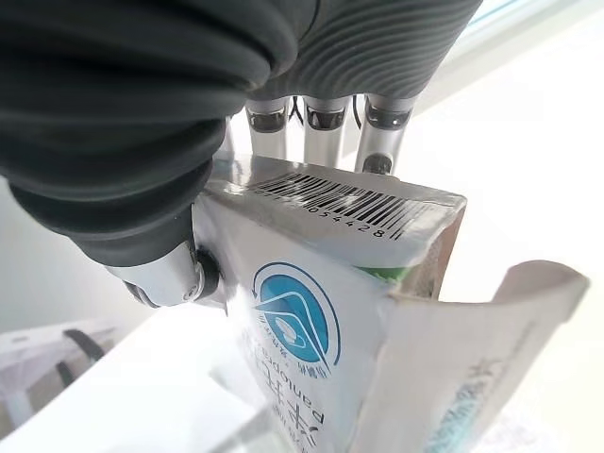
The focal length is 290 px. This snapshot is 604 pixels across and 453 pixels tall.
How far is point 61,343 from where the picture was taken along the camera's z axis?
51.9cm
